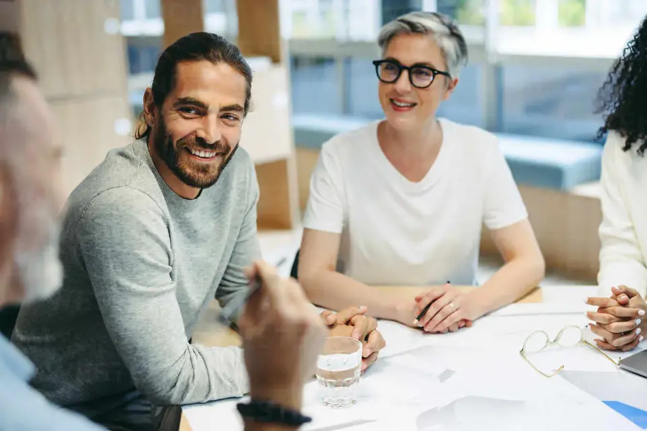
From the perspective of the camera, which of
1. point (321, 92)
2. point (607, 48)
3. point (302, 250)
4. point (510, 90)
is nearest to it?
point (302, 250)

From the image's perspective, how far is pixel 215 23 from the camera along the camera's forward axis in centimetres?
427

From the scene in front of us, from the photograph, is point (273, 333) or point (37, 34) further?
point (37, 34)

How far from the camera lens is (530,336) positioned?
1.41m

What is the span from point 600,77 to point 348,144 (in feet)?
7.99

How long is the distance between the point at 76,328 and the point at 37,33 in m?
1.77

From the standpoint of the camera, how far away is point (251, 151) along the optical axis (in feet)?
10.5

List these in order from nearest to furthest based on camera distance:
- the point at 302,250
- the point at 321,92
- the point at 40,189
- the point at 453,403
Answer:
1. the point at 40,189
2. the point at 453,403
3. the point at 302,250
4. the point at 321,92

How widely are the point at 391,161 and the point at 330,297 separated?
18.3 inches

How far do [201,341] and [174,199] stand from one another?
0.33m

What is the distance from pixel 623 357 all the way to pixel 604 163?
0.70 metres

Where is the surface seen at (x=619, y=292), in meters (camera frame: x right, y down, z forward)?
(0.60, 0.15, 1.44)

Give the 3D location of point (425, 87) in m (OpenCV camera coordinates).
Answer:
(0.26, -0.33, 1.84)

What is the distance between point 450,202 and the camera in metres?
1.93

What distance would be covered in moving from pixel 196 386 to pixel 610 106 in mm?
1406

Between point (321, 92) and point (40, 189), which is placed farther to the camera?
point (321, 92)

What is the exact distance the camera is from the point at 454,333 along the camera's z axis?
146cm

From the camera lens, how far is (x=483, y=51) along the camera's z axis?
13.3ft

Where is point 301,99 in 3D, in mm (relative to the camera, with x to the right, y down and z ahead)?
(-174, -926, 5664)

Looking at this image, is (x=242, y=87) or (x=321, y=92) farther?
(x=321, y=92)

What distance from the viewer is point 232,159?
5.00ft

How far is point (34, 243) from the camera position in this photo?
655mm

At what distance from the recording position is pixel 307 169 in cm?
454
